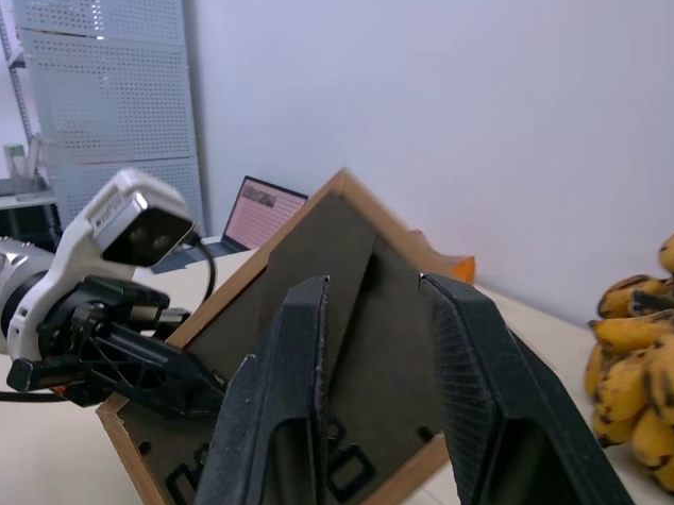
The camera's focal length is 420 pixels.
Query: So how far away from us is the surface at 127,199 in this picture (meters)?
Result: Close to 0.208 metres.
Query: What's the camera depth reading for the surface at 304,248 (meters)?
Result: The depth is 0.205 metres.
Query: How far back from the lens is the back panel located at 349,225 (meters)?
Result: It's 0.202 metres away.
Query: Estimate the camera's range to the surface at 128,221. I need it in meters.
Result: It's about 0.208 metres away.
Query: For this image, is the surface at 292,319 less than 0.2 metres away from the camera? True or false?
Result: True.
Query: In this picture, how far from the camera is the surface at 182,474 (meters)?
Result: Roughly 0.197 metres.
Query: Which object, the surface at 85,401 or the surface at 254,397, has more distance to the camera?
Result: I think the surface at 85,401.
